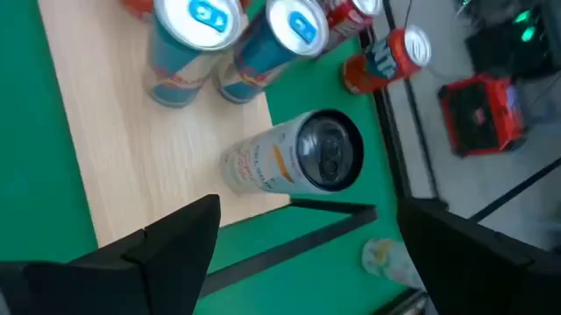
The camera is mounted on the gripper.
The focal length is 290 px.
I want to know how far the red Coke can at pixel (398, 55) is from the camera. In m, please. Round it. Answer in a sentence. The red Coke can at pixel (398, 55) sits 0.37 meters from the camera.
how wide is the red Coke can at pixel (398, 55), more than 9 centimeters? Nope
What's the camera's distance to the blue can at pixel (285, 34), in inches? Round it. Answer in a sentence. Along the camera's viewing axis, the blue can at pixel (285, 34) is 8 inches out.
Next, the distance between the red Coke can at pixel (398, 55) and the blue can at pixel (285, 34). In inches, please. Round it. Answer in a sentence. The estimated distance from the blue can at pixel (285, 34) to the red Coke can at pixel (398, 55) is 9 inches.
